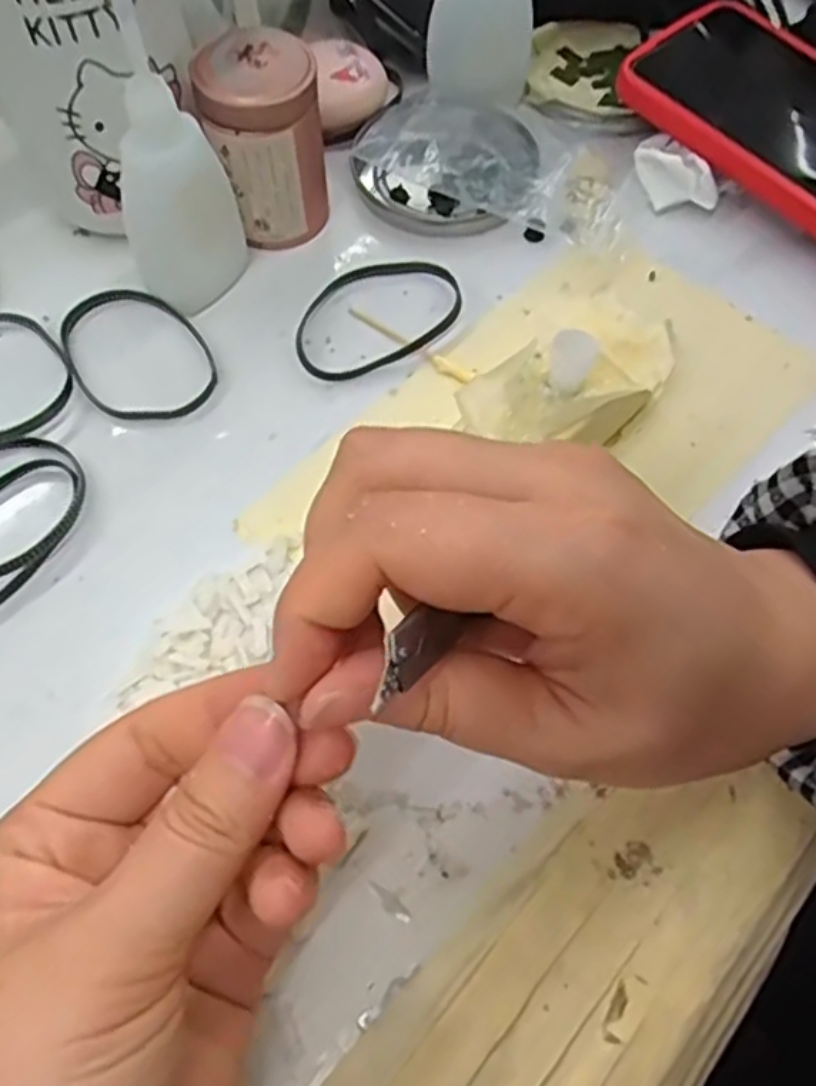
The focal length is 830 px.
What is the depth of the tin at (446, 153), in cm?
35.4
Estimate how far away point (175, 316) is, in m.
0.31
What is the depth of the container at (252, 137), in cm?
32.0
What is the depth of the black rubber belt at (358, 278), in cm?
32.1
